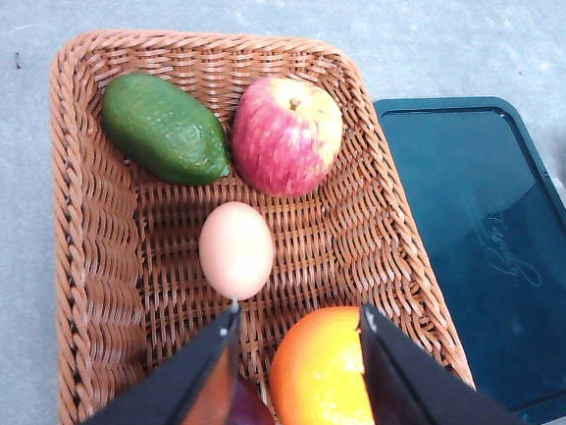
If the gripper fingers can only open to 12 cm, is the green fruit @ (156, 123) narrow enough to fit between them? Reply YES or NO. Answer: YES
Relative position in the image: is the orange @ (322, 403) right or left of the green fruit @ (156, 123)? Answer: right
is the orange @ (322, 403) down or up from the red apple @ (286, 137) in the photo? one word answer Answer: down
